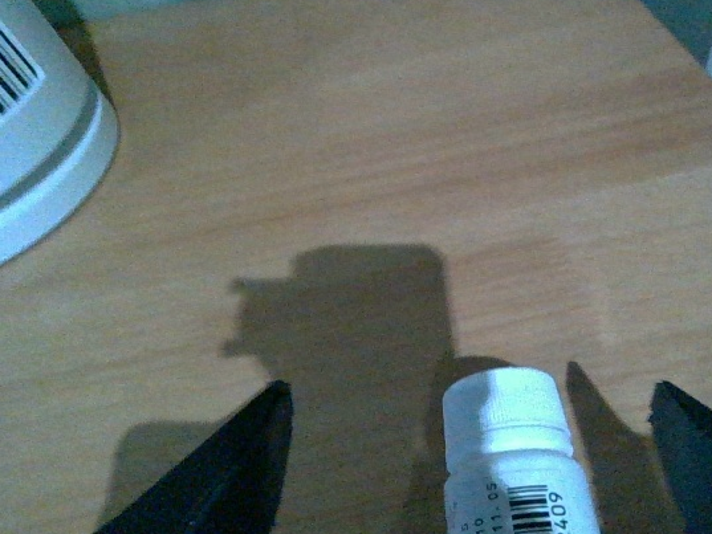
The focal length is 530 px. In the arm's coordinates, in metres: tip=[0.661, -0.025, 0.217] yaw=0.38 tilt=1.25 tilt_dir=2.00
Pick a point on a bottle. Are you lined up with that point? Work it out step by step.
Bottle: pixel (523, 525)
Spot straight below the gripper: (468, 422)
Error right in the picture ~ 0.009 m
Error up in the picture ~ -0.021 m
Picture right, in the arm's axes = (cos(yaw), sin(yaw)) = (cos(0.38), sin(0.38)) = (0.929, 0.371)
Picture up, in the arm's axes = (-sin(yaw), cos(yaw)) = (-0.371, 0.929)
Move = error right * picture right + error up * picture up = 0.009 * (0.929, 0.371) + (-0.021) * (-0.371, 0.929) = (0.016, -0.016) m
Target = tip + move = (0.661, -0.025) + (0.016, -0.016) = (0.677, -0.041) m
Distance to move = sqrt(0.016**2 + (-0.016)**2) = 0.023 m
Lined up (within 0.02 m)? 0.023 >= 0.02, so no
